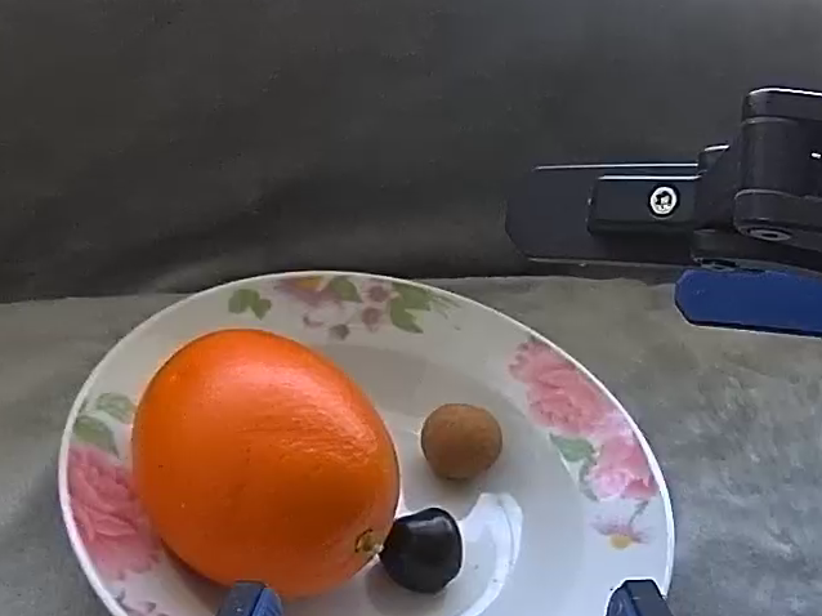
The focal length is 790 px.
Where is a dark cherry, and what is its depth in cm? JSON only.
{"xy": [423, 550], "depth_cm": 21.9}
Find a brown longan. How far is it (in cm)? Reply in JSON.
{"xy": [461, 441], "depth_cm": 25.3}
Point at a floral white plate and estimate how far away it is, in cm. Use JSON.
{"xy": [577, 608], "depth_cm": 21.5}
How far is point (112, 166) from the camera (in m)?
0.29
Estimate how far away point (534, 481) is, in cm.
26.1
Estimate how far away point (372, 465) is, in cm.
18.9
